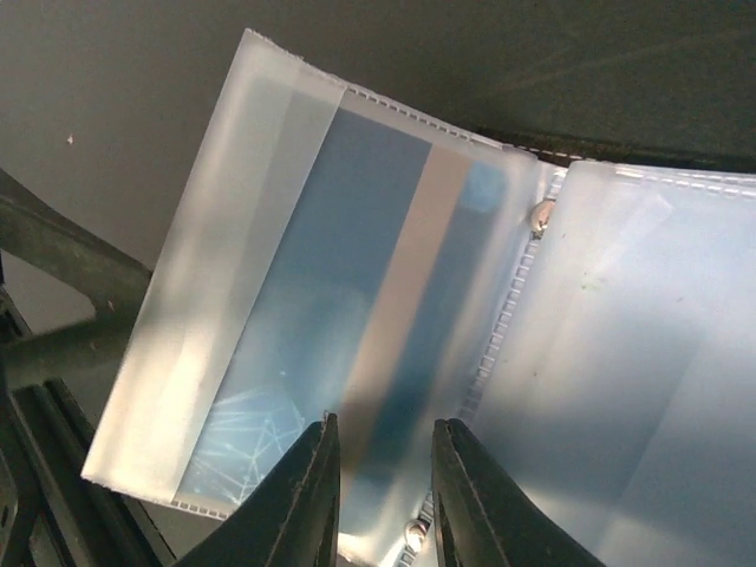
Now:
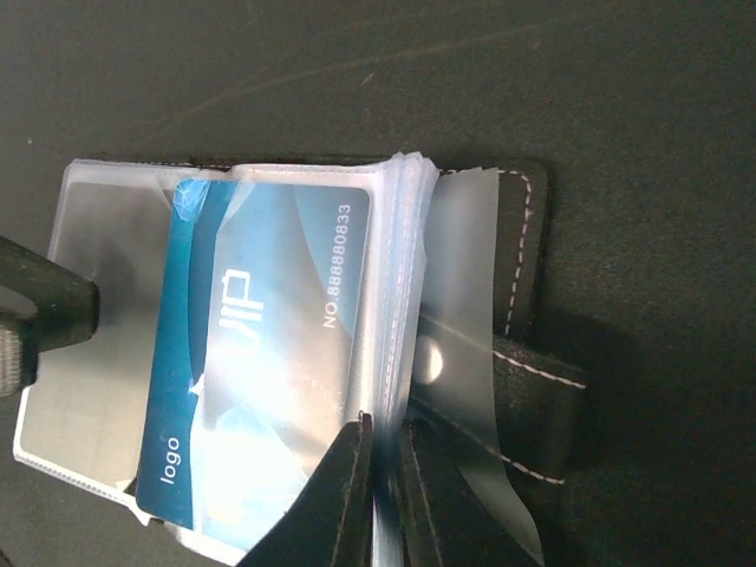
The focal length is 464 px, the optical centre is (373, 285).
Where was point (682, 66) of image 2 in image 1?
out of view
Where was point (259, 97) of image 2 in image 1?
[565, 90]
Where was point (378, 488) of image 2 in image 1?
moved
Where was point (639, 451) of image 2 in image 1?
out of view
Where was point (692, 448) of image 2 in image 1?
out of view
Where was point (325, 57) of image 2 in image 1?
[692, 25]
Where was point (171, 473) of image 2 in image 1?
out of view
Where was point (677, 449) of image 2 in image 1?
out of view
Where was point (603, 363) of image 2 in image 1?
out of view
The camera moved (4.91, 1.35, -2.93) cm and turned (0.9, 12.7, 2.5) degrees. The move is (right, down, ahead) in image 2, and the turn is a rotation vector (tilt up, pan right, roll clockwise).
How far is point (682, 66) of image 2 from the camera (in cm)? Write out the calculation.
Same point in image 1: out of view, so can't triangulate
Estimated depth ~ 8.8 cm
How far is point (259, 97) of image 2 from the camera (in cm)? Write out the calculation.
Same point in image 1: (565, 90)
Lens distortion: small
Corrected for the turn = (565, 90) rotated by (-0.9, -12.7, -2.5) degrees = (444, 105)
Disparity in x = 444 - 259 = 185 px
Pixels from centre = 444 - 373 = 71 px
Depth = (focal length * move right - pixels from centre * move ahead) / disparity = (464 * 4.91 - 71 * (-2.93)) / 185 = (2278.24 - (-208.03)) / 185 = 2486.27 / 185 = 13.4 cm
